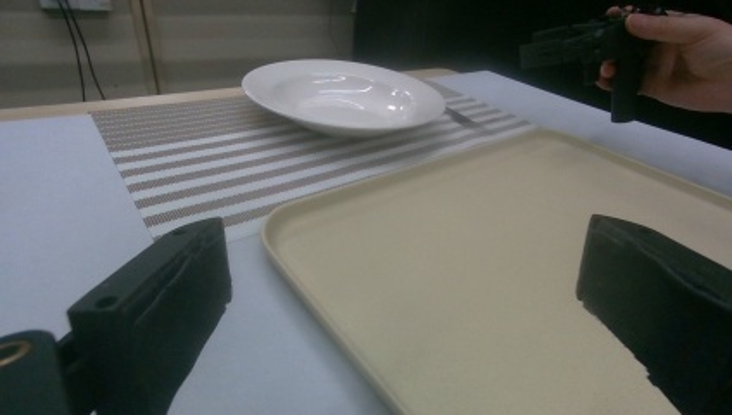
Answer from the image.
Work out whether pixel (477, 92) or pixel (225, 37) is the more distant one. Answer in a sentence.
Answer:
Pixel (225, 37) sits farther back.
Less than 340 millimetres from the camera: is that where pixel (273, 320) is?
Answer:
yes
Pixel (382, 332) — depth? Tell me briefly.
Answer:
About 187 millimetres.
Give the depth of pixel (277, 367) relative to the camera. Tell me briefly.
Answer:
About 169 millimetres from the camera.
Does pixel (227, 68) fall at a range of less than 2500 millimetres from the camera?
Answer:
yes
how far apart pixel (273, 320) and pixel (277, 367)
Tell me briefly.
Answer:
About 26 millimetres, straight-line.
